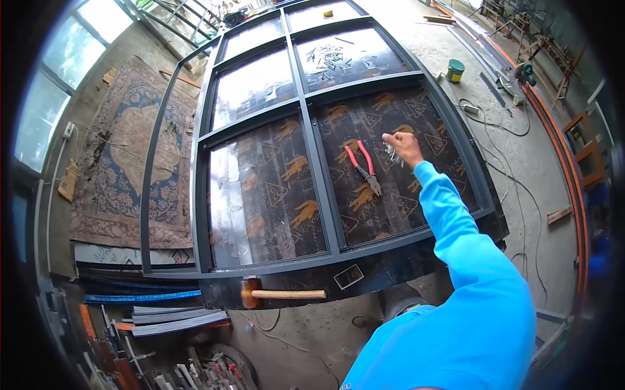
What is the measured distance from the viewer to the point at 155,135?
0.978m

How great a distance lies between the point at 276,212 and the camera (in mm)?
668

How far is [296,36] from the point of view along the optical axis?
89.2cm

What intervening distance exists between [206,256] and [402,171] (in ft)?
2.564

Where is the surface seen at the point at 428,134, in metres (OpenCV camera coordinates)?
(0.387, -0.202, 0.608)

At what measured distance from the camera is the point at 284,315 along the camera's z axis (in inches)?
50.00

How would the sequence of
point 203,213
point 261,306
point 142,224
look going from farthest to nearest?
1. point 142,224
2. point 203,213
3. point 261,306

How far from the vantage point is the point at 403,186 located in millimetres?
592

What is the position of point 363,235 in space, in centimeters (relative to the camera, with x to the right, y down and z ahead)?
(13.4, 13.1, 58.2)

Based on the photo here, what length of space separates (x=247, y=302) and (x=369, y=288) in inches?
15.71

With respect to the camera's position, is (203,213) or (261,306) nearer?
(261,306)

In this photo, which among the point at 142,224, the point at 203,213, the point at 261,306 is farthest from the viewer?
the point at 142,224

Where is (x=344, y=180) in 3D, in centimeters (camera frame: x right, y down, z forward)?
(8.3, -3.6, 64.3)

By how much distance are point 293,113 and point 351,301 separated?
1.304 m

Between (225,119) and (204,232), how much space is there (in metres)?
1.725

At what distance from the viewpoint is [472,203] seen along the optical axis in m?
0.510

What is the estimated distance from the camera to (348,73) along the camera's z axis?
756mm

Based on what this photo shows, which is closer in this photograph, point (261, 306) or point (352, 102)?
point (261, 306)

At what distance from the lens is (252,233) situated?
671mm

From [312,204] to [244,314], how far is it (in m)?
1.326

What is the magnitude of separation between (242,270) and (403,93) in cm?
90.2

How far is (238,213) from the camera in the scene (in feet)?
2.307
